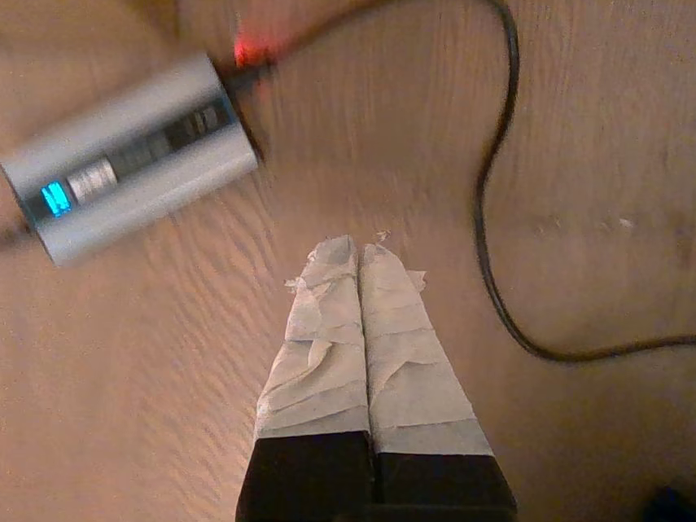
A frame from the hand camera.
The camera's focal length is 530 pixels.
- Can you see whether the spot at (201, 94) or the spot at (212, 515) is farther from the camera?
- The spot at (212, 515).
- Tell me the distance from the viewpoint to the spot at (167, 361).
- Approx. 52.4 cm.
- Give me the depth of the spot at (692, 334).
- Approx. 53.7 cm.
- Camera distance of the spot at (484, 410)?
- Approx. 54.1 cm.
- What is the distance between the camera and the spot at (102, 521)?
- Approx. 55.0 cm.
- From this vantage point, how far off is the spot at (183, 49)?
- Approx. 48.5 cm.
